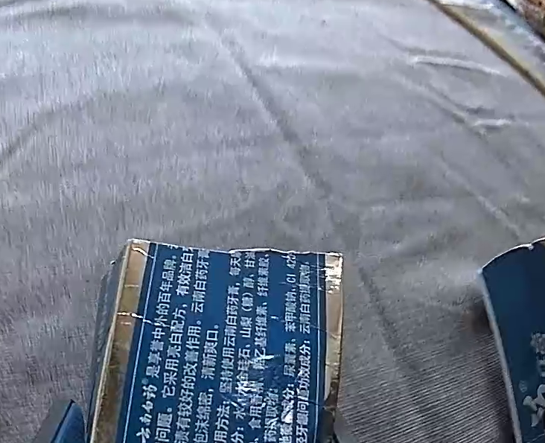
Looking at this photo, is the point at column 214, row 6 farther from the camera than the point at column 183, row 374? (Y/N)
Y

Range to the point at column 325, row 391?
approx. 9.8 cm

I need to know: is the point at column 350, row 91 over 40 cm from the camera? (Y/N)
N

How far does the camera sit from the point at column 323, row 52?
approx. 28.9 cm

